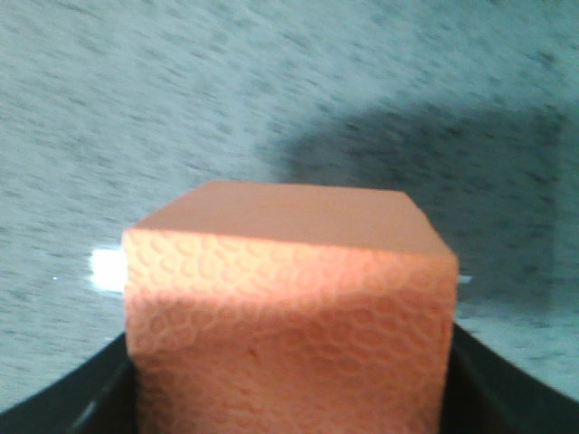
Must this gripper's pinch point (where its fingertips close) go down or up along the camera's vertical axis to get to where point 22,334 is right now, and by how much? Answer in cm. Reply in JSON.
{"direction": "down", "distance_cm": 2.4}

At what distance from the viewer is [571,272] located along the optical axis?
15.8 centimetres

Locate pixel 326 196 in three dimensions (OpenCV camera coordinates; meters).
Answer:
(0.010, -0.003, 0.116)

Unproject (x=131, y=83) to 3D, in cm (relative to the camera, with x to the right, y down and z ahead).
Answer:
(-6.0, -4.8, 17.4)

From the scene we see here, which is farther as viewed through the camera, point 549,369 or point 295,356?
point 549,369

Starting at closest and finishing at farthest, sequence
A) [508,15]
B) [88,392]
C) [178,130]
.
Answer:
[88,392]
[508,15]
[178,130]

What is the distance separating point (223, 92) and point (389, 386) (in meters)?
0.126

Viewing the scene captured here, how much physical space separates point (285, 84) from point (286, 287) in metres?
0.105

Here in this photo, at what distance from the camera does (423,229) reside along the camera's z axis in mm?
91

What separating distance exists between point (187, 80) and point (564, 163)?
138 mm

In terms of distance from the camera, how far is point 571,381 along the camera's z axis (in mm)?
163

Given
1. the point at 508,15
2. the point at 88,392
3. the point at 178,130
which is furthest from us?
the point at 178,130

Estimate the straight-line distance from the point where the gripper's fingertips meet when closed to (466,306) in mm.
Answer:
80

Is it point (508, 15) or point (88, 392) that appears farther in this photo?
point (508, 15)

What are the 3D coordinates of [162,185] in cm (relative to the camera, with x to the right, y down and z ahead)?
(-5.0, -0.8, 17.8)

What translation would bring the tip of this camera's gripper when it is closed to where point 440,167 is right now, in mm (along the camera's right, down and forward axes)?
(52, -46, 44)

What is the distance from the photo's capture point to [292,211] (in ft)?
0.327

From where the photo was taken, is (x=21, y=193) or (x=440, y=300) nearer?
(x=440, y=300)

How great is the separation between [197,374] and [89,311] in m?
0.130

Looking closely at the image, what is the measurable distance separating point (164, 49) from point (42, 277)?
0.356 feet

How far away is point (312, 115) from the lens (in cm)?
16.5

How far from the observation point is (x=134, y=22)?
171mm

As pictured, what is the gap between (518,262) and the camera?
0.527 feet

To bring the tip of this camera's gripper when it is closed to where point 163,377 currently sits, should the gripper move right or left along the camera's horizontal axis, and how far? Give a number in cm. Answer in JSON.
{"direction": "left", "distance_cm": 2.5}

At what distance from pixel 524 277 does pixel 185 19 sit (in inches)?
6.14

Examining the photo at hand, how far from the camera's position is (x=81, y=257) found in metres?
0.188

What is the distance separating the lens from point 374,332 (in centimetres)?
7.8
